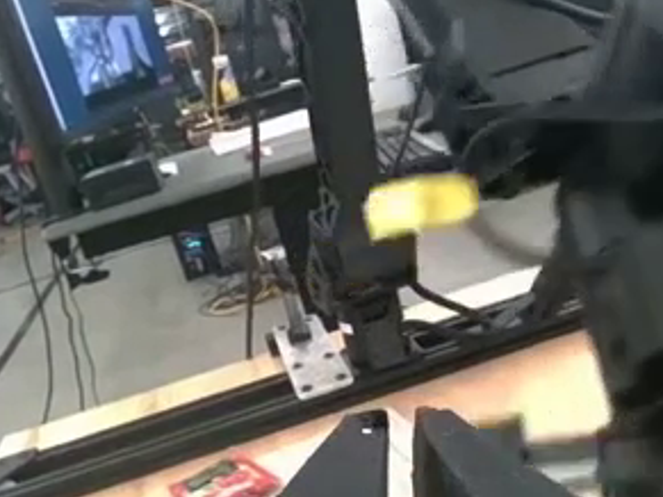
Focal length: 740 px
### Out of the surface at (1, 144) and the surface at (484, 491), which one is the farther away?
the surface at (1, 144)

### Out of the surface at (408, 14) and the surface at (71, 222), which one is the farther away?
the surface at (71, 222)

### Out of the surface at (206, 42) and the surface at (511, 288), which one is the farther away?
the surface at (206, 42)

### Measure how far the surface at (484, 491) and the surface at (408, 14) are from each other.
321 mm

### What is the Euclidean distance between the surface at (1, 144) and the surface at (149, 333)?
2236 mm

